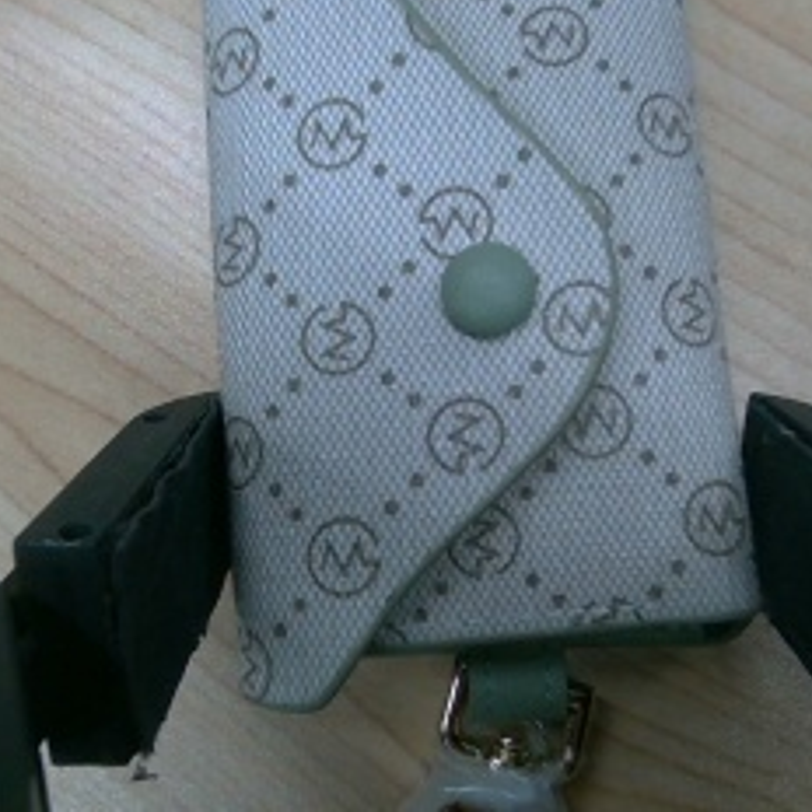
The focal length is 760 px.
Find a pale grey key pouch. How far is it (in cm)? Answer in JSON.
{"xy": [474, 323], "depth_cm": 7.3}
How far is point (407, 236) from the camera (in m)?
0.075
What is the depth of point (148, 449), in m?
0.075
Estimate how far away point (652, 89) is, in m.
0.090
